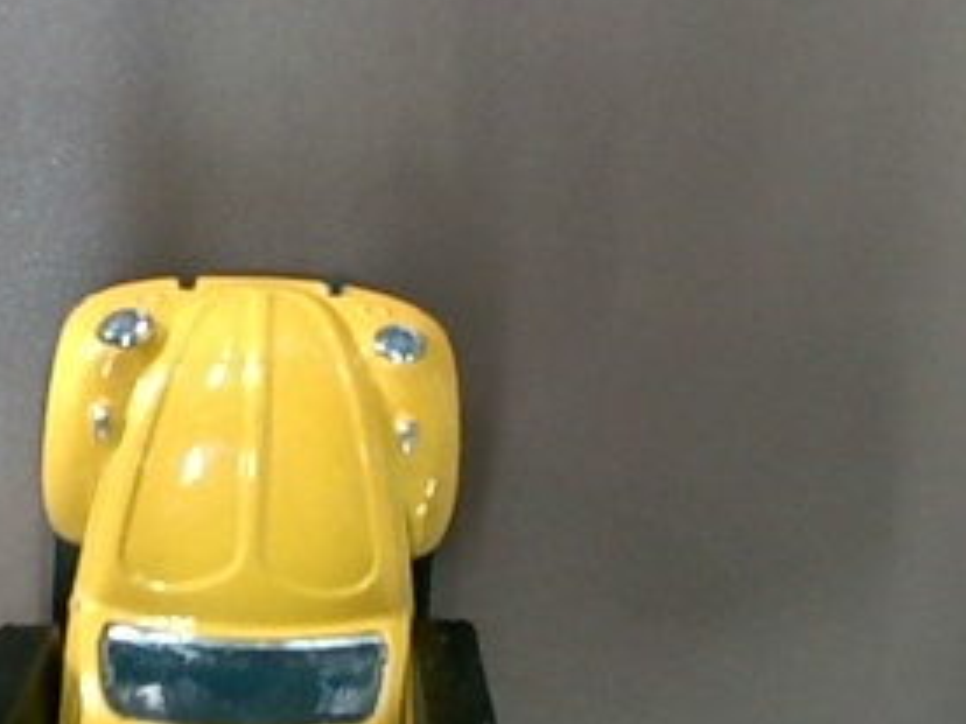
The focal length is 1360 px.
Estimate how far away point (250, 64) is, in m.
0.159
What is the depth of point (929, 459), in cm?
17.1
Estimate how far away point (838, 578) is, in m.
0.171
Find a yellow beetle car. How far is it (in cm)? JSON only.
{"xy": [253, 431], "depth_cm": 14.1}
